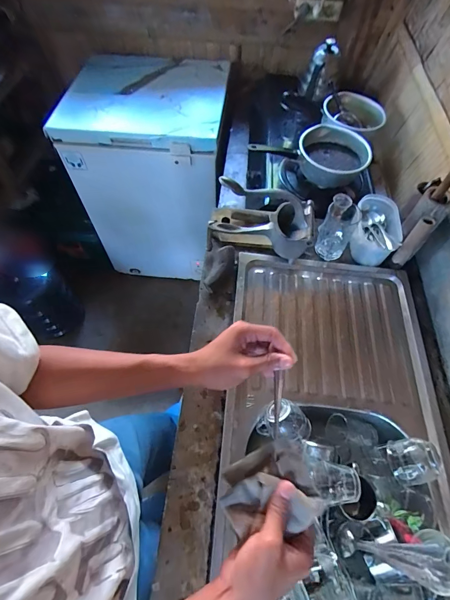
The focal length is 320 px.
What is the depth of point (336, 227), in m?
0.723
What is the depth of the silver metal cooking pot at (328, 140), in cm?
92.6
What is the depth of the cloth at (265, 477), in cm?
36.8
